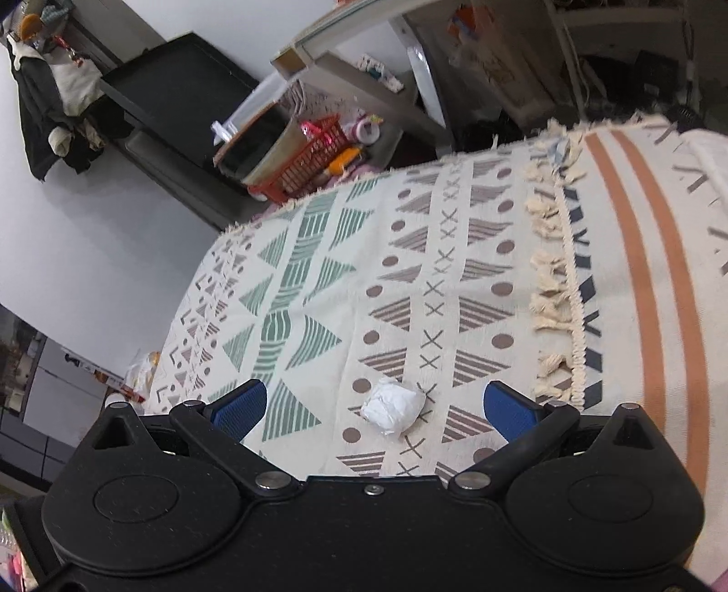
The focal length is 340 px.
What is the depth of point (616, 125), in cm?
25.1
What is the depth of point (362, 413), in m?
0.25
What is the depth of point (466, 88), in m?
0.67
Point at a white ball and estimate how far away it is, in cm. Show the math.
Position in the image: (393, 408)
Edges: (372, 390), (415, 421)
Span in the image = sqrt((415 - 372)^2 + (421 - 390)^2) = 53 px
Real span ≈ 4.1 cm
Distance = focal length * real span / span in the image = 340 * 4.1 / 53 = 26.3 cm
